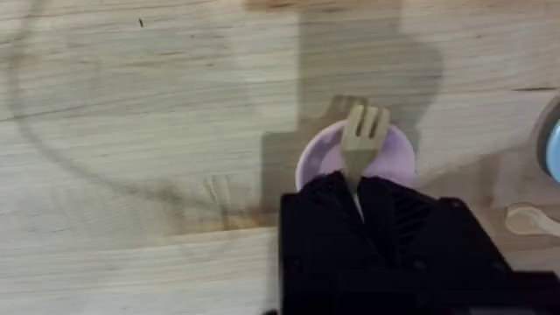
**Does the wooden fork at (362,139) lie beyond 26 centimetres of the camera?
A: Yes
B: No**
B

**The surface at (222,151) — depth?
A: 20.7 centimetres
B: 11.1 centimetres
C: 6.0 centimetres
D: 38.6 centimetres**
A

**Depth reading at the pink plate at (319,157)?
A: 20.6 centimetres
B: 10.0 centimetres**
A

